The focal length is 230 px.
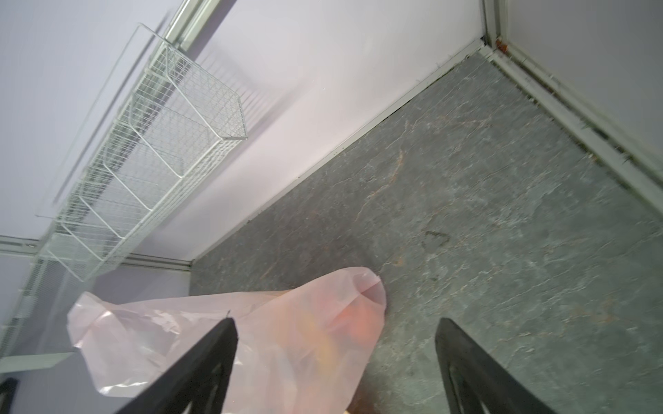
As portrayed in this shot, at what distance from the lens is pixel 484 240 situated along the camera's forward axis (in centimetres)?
36.5

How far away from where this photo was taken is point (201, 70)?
39.6 centimetres

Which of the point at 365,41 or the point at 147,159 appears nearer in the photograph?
the point at 365,41

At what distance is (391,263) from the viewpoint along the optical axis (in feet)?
1.450

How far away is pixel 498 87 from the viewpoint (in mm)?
419

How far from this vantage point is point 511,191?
36.3cm

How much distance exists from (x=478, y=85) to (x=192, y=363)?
1.806 ft

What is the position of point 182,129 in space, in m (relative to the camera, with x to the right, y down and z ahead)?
(-0.303, -0.137, 0.469)

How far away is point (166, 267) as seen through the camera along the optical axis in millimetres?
839

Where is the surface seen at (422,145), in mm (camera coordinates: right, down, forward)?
(183, -109, 473)

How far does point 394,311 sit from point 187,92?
519mm

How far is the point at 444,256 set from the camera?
1.286ft

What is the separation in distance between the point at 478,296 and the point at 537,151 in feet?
0.745

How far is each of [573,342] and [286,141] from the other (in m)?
0.575

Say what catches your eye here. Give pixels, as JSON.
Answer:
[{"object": "bag", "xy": [250, 334]}]

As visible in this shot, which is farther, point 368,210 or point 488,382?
point 368,210

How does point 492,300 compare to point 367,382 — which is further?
point 367,382

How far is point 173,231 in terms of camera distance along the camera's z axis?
29.26 inches
